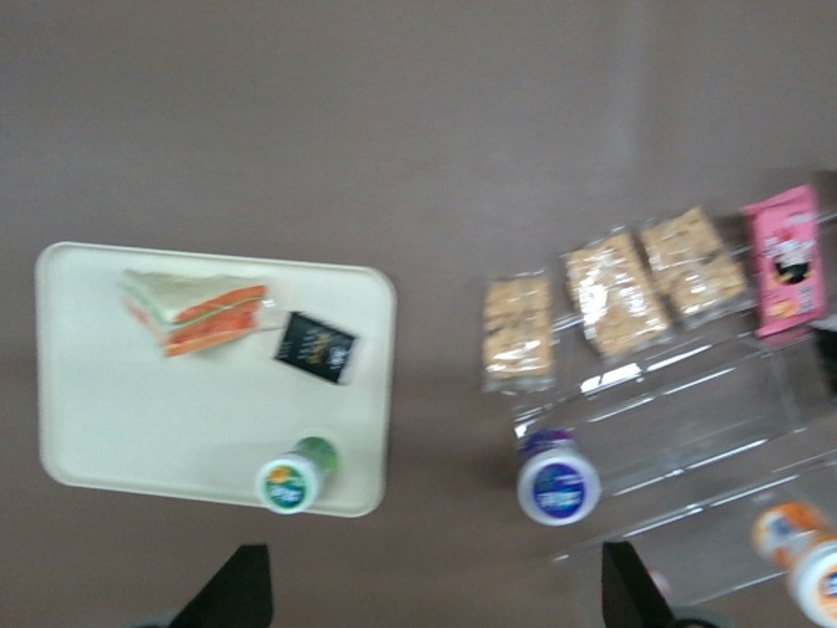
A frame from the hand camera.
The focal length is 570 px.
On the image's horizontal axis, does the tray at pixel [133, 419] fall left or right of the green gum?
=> left
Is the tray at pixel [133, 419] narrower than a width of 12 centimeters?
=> no
